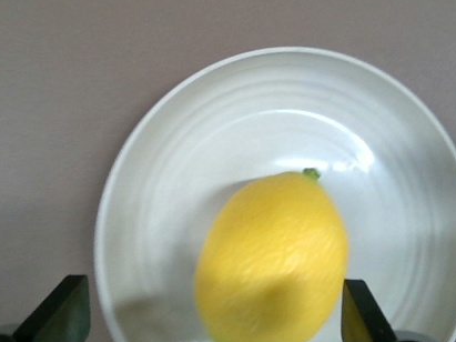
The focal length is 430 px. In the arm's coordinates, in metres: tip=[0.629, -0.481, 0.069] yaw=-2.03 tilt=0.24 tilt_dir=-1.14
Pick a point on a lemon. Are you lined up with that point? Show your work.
Lemon: pixel (270, 271)
Going straight down, the gripper lands at: (214, 294)
Error right in the picture ~ 0.022 m
Error up in the picture ~ 0.010 m
Picture right, in the arm's axes = (cos(yaw), sin(yaw)) = (cos(-2.03), sin(-2.03)) = (-0.443, -0.896)
Picture up, in the arm's axes = (-sin(yaw), cos(yaw)) = (0.896, -0.443)
Move = error right * picture right + error up * picture up = 0.022 * (-0.443, -0.896) + 0.010 * (0.896, -0.443) = (-0.001, -0.024) m
New position = tip + move = (0.629, -0.481) + (-0.001, -0.024) = (0.628, -0.505) m
Length of the move = sqrt((-0.001)**2 + (-0.024)**2) = 0.024 m
Lined up (within 0.02 m)? 0.024 >= 0.02, so no
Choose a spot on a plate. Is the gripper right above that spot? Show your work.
Plate: pixel (265, 112)
Going straight down, the gripper lands at: (214, 294)
Error right in the picture ~ 0.033 m
Error up in the picture ~ 0.082 m
Picture right, in the arm's axes = (cos(yaw), sin(yaw)) = (cos(-2.03), sin(-2.03)) = (-0.443, -0.896)
Picture up, in the arm's axes = (-sin(yaw), cos(yaw)) = (0.896, -0.443)
Move = error right * picture right + error up * picture up = 0.033 * (-0.443, -0.896) + 0.082 * (0.896, -0.443) = (0.059, -0.066) m
New position = tip + move = (0.629, -0.481) + (0.059, -0.066) = (0.688, -0.547) m
Length of the move = sqrt(0.059**2 + (-0.066)**2) = 0.089 m
Lined up (within 0.02 m)? 0.089 >= 0.02, so no
